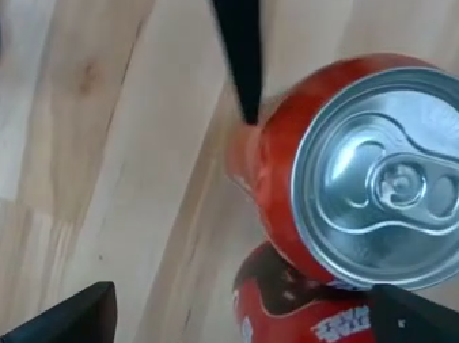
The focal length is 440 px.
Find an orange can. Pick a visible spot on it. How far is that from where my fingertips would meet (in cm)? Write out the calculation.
Where the fingertips would meet: at (245, 302), depth ≈ 11.0 cm
Orange can: at (371, 164), depth ≈ 10.2 cm
Ahead = object depth - fingertip depth = 10.2 - 11.0 = -0.8 cm
Right of the fingertips ≈ 2.9 cm
Down from the fingertips ≈ -3.3 cm
Distance = √(ahead² + right² + down²) = √((-0.8)² + 2.9² + (-3.3)²) = 4.5 cm
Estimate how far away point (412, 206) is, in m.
0.104
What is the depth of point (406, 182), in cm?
10.3
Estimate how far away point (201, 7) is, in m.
0.206
